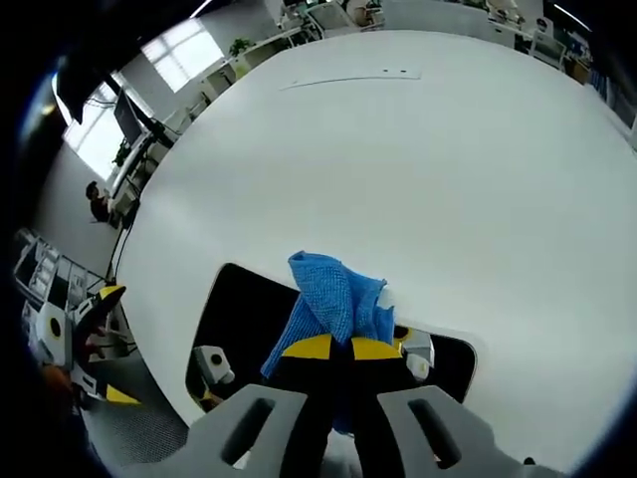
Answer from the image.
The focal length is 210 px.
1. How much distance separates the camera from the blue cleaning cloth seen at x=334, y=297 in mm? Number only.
109
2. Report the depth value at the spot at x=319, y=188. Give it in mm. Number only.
198
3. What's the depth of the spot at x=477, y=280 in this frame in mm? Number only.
121
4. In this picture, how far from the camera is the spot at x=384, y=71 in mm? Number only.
282
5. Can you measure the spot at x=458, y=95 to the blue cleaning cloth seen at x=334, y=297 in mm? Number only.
325
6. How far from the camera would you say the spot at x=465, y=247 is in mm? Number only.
133
